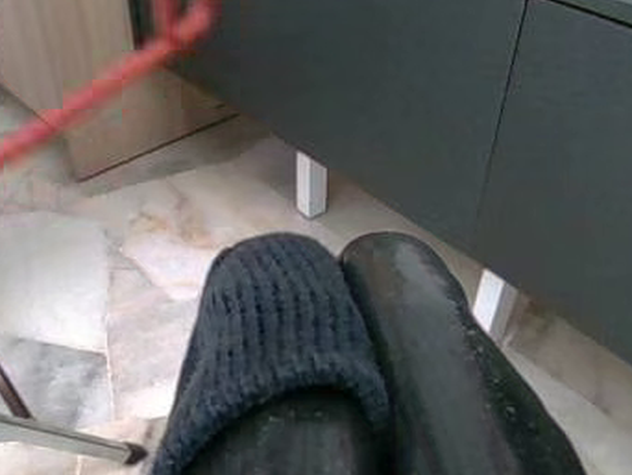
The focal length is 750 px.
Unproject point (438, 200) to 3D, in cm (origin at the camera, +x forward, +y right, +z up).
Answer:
(89.0, 14.0, 4.1)

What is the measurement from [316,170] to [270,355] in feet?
3.791

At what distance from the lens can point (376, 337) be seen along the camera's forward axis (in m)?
0.073

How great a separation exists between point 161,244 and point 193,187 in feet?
0.519

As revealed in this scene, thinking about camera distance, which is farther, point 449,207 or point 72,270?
point 72,270

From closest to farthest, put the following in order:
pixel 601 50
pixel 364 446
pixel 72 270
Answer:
pixel 364 446, pixel 601 50, pixel 72 270

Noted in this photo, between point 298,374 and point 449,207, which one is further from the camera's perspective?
point 449,207

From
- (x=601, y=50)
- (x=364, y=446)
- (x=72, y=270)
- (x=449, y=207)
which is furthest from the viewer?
(x=72, y=270)

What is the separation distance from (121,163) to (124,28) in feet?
0.801

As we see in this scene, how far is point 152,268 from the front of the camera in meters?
1.168

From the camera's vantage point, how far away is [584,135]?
711 millimetres

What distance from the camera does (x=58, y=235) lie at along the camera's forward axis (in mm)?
1235

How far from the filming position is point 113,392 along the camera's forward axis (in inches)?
38.67

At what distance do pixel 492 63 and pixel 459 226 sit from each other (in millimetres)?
198

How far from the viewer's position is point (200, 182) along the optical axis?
4.405ft

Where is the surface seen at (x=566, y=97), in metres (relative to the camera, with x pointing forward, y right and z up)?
(0.709, 0.222, 0.124)

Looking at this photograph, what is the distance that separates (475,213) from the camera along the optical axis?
852 mm

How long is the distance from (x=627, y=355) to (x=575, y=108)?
253 millimetres

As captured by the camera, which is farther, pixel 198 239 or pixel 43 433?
pixel 198 239

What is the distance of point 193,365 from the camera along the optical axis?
0.235ft

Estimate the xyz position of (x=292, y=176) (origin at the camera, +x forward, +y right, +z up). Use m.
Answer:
(1.352, -0.042, 0.107)

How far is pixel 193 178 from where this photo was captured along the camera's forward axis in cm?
135.3

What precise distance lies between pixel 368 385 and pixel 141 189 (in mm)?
1311
